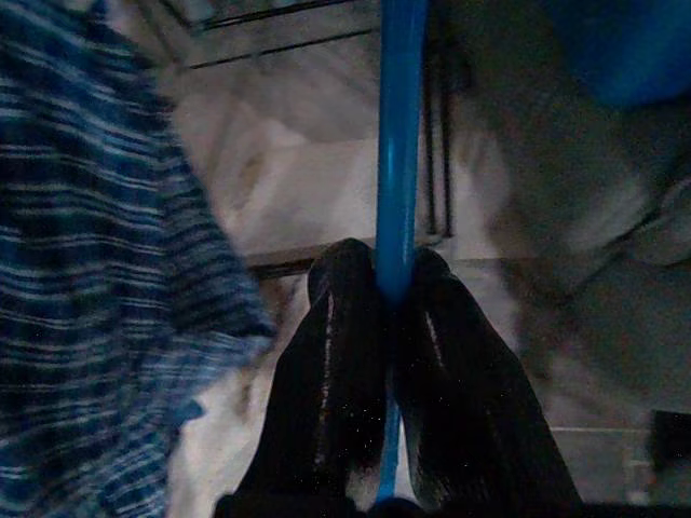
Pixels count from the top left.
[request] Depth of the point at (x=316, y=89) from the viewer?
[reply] Around 95.6 centimeters.
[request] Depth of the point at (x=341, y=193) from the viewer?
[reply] Around 85.6 centimeters.
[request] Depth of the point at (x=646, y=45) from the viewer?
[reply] Around 32.4 centimeters.
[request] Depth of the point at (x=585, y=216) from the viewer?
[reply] Around 44.6 centimeters.
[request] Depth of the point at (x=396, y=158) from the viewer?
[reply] Around 7.0 centimeters.
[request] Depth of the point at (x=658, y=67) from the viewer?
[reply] Around 33.6 centimeters.
